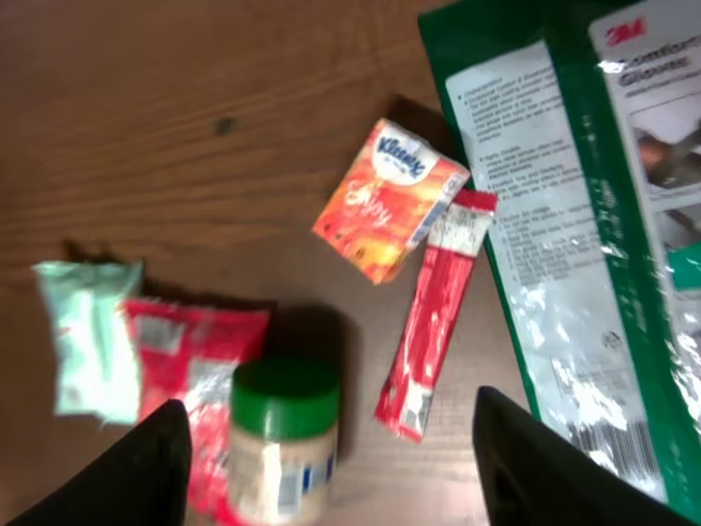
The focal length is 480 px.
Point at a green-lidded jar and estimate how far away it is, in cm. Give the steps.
Pixel: (286, 386)
Opposite edges: (231, 438), (336, 442)
Apparent span = √((336 - 231)² + (442 - 438)²) = 105 px
Real span ≈ 6.1 cm
Distance = focal length × real span / apparent span = 480 × 6.1 / 105 = 27.9 cm
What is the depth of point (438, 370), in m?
0.28
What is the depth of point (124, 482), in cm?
6.7
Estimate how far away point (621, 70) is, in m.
0.22
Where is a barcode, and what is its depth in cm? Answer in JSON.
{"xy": [159, 330], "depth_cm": 32.5}
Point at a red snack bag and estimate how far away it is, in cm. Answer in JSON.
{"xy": [459, 231], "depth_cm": 25.4}
